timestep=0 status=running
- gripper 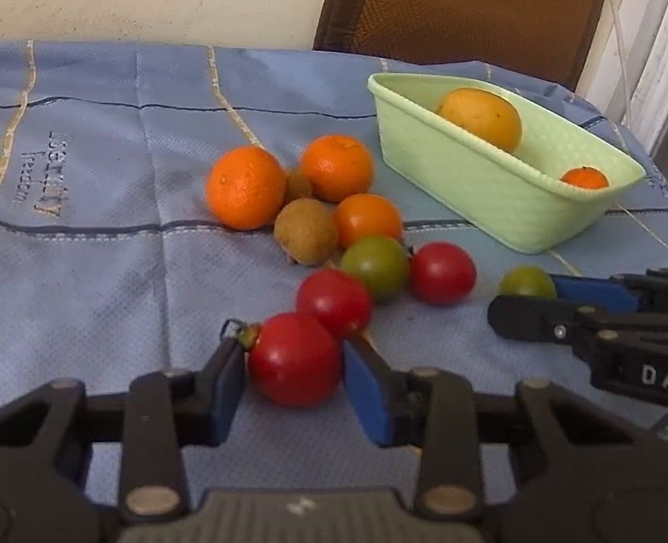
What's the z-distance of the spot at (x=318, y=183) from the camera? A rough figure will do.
approximately 10 inches
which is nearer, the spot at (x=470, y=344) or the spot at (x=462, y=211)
the spot at (x=470, y=344)
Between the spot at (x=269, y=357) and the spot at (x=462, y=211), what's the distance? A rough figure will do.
approximately 8 inches
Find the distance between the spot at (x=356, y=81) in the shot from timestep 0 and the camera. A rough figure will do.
approximately 17 inches
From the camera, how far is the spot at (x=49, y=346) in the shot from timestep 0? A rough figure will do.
approximately 6 inches
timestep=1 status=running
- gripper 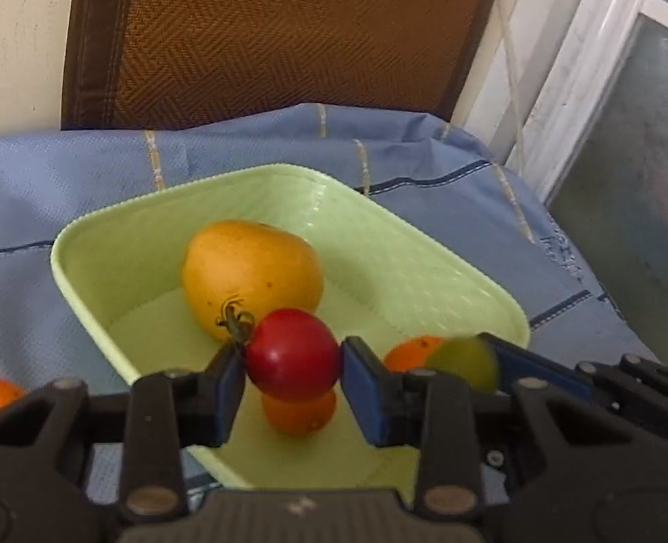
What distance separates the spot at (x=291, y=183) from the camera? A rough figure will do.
approximately 12 inches
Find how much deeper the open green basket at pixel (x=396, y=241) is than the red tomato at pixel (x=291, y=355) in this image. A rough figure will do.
approximately 5 inches
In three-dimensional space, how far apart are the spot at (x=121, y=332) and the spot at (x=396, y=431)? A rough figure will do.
approximately 6 inches
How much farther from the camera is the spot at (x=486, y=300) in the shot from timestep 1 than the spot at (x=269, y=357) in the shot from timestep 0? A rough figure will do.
4 inches
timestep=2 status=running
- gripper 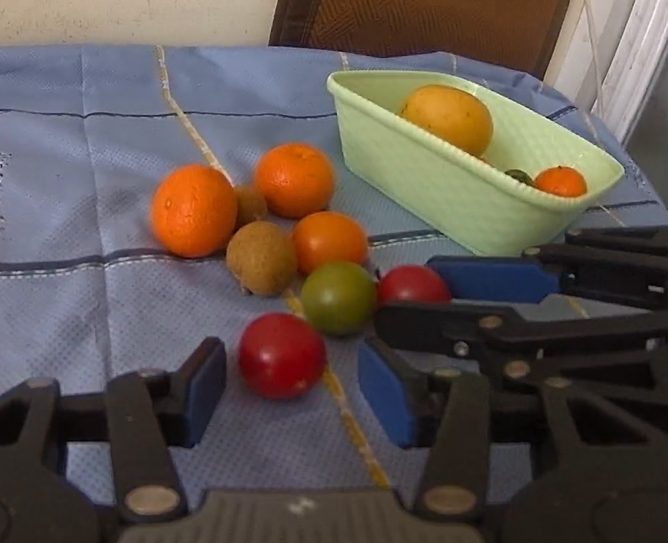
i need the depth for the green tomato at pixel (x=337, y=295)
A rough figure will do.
approximately 7 inches
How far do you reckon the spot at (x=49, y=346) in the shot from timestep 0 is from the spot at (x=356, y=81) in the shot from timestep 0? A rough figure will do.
approximately 14 inches
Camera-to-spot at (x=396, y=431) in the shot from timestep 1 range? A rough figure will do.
approximately 4 inches
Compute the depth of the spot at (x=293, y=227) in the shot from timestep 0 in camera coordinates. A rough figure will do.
approximately 8 inches
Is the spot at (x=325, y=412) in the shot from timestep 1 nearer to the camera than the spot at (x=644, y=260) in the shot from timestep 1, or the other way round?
the spot at (x=325, y=412) in the shot from timestep 1
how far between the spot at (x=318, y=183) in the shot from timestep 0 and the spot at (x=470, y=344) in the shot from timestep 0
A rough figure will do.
approximately 5 inches
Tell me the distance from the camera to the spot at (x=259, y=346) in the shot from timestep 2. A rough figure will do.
approximately 6 inches
